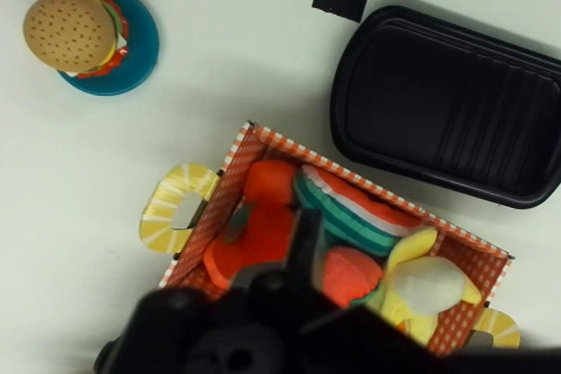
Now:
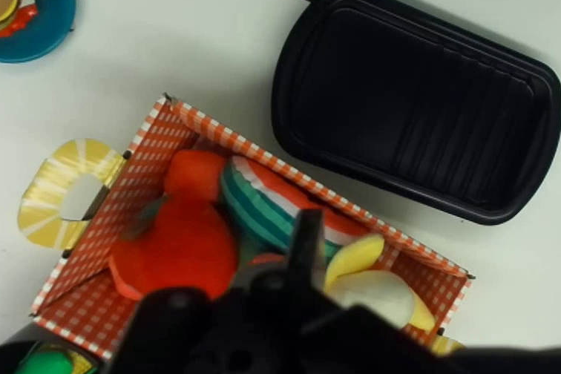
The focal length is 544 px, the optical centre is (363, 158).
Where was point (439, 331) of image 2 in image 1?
[486, 304]
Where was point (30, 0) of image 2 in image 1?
[123, 42]
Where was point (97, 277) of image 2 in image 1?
[194, 271]
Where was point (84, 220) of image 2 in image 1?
[189, 228]
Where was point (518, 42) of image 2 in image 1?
[544, 44]
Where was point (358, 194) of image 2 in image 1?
[409, 190]
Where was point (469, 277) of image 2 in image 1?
[509, 258]
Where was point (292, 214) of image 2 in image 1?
[358, 213]
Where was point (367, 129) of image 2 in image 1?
[413, 131]
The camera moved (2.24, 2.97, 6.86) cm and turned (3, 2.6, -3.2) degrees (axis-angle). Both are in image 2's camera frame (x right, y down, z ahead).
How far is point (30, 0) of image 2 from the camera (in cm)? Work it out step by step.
Match in image 1: (123, 42)
Lens distortion: small
With the camera's turn undone = (123, 42) rotated by (-3, -2.6, 3.2) degrees = (102, 55)
Disparity in x = 102 − 30 = 72 px
Pixels from centre = 102 − 363 = -261 px
Depth = (focal length × move right − pixels from centre × move ahead) / disparity = (544 × 2.24 − (-261) × 6.86) / 72 = (1218.56 − (-1790.46)) / 72 = 3009.02 / 72 = 41.8 cm
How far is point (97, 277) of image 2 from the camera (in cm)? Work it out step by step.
Match in image 1: (194, 271)
Lens distortion: small
With the camera's turn undone = (194, 271) rotated by (-3, -2.6, 3.2) degrees = (157, 292)
Disparity in x = 157 − 97 = 60 px
Pixels from centre = 157 − 363 = -206 px
Depth = (focal length × move right − pixels from centre × move ahead) / disparity = (544 × 2.24 − (-206) × 6.86) / 60 = (1218.56 − (-1413.16)) / 60 = 2631.72 / 60 = 43.9 cm
